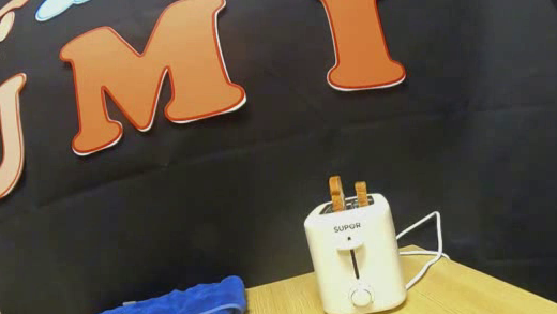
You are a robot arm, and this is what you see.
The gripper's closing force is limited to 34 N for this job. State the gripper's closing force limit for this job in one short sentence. The closing force limit is 34 N.
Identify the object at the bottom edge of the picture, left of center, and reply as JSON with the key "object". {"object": "blue cloth"}
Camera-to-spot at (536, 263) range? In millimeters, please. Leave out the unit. 588
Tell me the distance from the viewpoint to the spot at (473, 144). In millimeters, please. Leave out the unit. 727
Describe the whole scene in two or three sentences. A white toaster with two slices of bread sticking out of its top stands on a light wooden surface, with its white cord behind it. A blue cloth lies at the bottom of the view. Behind them is a black backdrop with large orange letters on it.
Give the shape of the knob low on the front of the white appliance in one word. Round
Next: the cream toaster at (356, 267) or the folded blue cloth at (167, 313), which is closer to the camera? cream toaster
